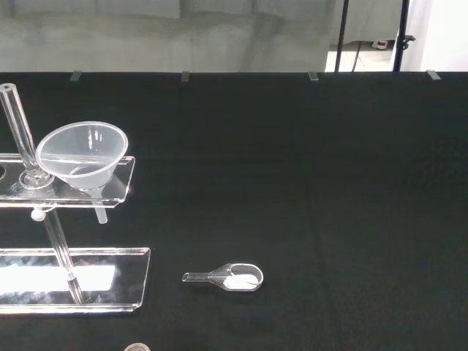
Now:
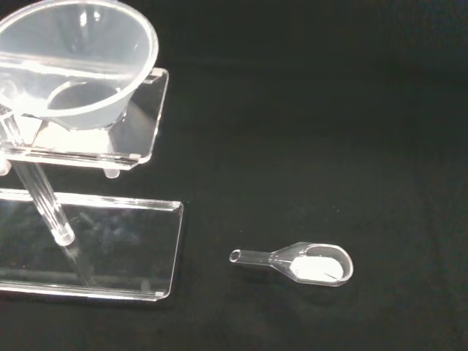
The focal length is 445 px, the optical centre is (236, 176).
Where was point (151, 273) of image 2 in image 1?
[129, 293]
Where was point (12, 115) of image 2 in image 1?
[50, 184]
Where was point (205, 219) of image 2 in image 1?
[166, 258]
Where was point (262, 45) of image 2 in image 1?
[206, 144]
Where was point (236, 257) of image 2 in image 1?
[186, 277]
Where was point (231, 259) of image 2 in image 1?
[183, 280]
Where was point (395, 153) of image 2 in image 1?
[296, 208]
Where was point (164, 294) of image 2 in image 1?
[138, 304]
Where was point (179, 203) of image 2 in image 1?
[147, 248]
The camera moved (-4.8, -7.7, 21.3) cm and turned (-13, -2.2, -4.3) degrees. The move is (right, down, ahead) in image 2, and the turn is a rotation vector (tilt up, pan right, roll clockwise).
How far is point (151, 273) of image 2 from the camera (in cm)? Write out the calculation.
Match in image 1: (129, 293)
Lens distortion: small
Corrected for the turn = (129, 293) rotated by (13, 2.2, 4.3) degrees = (146, 182)
Disparity in y = 182 − 273 = -91 px
Pixels from centre = 182 − 176 = 6 px
Depth = (focal length × move down − pixels from centre × move ahead) ÷ disparity = (445 × (-7.7) − 6 × 21.3) ÷ (-91) = (-3426.5 − 127.8) ÷ (-91) = -3554.3 ÷ (-91) = 39.1 cm
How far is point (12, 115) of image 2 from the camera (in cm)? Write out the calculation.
Match in image 1: (50, 184)
Lens distortion: small
Corrected for the turn = (50, 184) rotated by (13, 2.2, 4.3) degrees = (69, 69)
Disparity in x = 69 − 12 = 57 px
Pixels from centre = 69 − 236 = -167 px
Depth = (focal length × move right − pixels from centre × move ahead) ÷ disparity = (445 × (-4.8) − (-167) × 21.3) ÷ 57 = (-2136 − (-3557.1)) ÷ 57 = 1421.1 ÷ 57 = 24.9 cm
